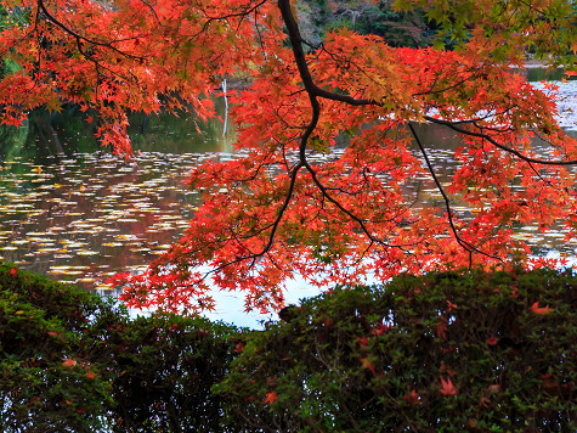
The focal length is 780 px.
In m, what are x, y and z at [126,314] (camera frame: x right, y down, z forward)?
(-0.62, 0.37, 3.05)

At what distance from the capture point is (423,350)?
2.32 meters

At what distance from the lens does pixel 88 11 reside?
5890 millimetres

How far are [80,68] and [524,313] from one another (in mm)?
4403

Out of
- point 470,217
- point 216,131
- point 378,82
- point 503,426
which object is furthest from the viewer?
point 216,131

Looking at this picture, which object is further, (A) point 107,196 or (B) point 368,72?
(A) point 107,196

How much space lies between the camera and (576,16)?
4.02 m

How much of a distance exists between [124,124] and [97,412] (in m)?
4.53

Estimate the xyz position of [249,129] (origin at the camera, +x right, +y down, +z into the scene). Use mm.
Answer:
(-236, -530, 4777)

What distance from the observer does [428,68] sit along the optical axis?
14.5 feet

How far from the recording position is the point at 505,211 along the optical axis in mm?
4750

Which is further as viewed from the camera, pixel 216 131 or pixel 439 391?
pixel 216 131

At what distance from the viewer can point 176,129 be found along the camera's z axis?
887 inches

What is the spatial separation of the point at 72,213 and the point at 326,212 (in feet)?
21.2

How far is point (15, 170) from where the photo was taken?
576 inches

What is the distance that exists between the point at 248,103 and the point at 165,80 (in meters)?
0.71

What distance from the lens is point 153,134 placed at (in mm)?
21174

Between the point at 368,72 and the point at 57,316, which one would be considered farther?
the point at 368,72

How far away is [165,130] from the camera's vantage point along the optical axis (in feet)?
72.9

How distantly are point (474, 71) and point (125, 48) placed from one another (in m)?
2.67

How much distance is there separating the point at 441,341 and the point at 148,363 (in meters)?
1.06

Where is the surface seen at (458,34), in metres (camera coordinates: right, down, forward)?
(0.88, -0.94, 4.00)

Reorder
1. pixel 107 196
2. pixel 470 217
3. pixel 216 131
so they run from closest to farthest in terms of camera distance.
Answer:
pixel 470 217 < pixel 107 196 < pixel 216 131
